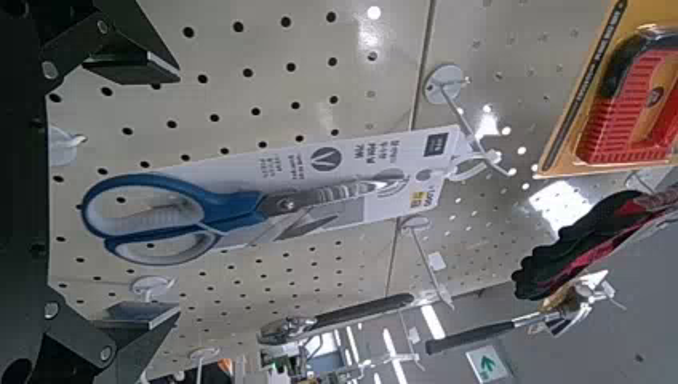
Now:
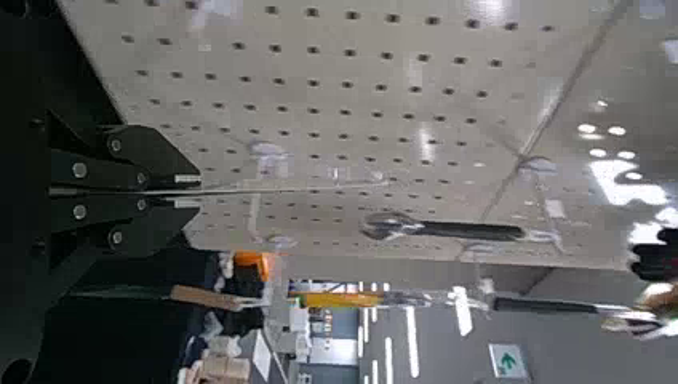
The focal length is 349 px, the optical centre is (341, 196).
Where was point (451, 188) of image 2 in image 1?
[347, 261]
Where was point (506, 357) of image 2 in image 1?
[484, 360]
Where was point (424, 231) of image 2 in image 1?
[319, 324]
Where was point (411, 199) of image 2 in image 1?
[314, 280]
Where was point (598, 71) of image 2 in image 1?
hidden
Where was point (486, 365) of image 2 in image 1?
[469, 374]
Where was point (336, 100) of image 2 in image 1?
hidden
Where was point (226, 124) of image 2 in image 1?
[99, 272]
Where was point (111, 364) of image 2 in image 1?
out of view
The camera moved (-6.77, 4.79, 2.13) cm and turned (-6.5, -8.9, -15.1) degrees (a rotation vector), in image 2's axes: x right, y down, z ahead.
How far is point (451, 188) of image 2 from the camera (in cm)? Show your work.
Match in image 1: (347, 261)
Lens distortion: small
With the camera's turn undone = (347, 261) rotated by (6.5, 8.9, 15.1) degrees = (389, 228)
Shift in x = 389 - 451 = -62 px
Pixels from centre = 389 - 341 = 48 px
Depth = (focal length * move right - pixels from centre * move ahead) / shift = (349 * (-6.77) - 48 * 2.13) / (-62) = (-2362.73 - 102.24) / (-62) = -2464.97 / (-62) = 39.8 cm
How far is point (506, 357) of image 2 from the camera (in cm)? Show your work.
Match in image 1: (484, 360)
Lens distortion: small
With the camera's turn undone = (484, 360) rotated by (6.5, 8.9, 15.1) degrees = (497, 362)
Shift in x = 497 - 506 = -9 px, too small to triangulate
Depth ≈ 257.5 cm
